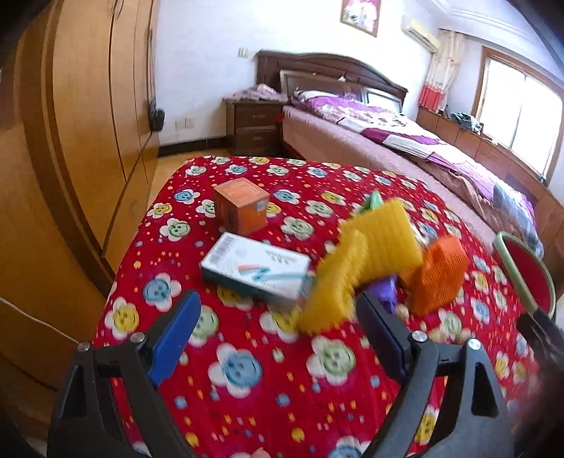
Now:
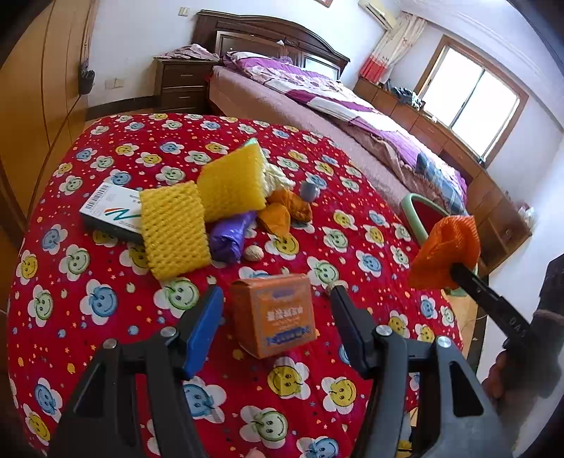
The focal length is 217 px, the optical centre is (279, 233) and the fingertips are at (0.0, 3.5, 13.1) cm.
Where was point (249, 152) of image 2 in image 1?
[395, 209]
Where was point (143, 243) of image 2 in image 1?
[290, 306]
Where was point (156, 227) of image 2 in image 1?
[323, 291]
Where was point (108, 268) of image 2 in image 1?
[245, 333]
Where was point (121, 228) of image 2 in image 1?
[265, 291]
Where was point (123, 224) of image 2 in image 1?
[268, 286]
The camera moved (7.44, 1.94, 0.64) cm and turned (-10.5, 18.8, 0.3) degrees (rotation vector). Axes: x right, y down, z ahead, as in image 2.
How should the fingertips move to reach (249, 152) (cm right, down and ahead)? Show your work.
In image 1: (395, 209)
Lens distortion: too large to triangulate
Depth ≈ 20.4 cm
Right of the camera ≈ -3.0 cm
Down from the camera ≈ -8.1 cm
From the fingertips = (right, down, depth) - fingertips = (-3.0, -8.1, 20.4) - (0.0, 3.5, 13.1) = (-3.0, -11.6, 7.3) cm
If I closed now, would that point be between the fingertips? no
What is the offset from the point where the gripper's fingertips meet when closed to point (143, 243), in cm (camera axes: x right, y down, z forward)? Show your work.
In image 1: (290, 306)
Lens distortion: too large to triangulate
Depth ≈ 16.9 cm
Right of the camera ≈ -12.3 cm
Down from the camera ≈ 1.0 cm
From the fingertips = (right, down, depth) - fingertips = (-12.3, 1.0, 16.9) - (0.0, 3.5, 13.1) = (-12.3, -2.5, 3.8) cm
If I closed now, would that point be between the fingertips? no
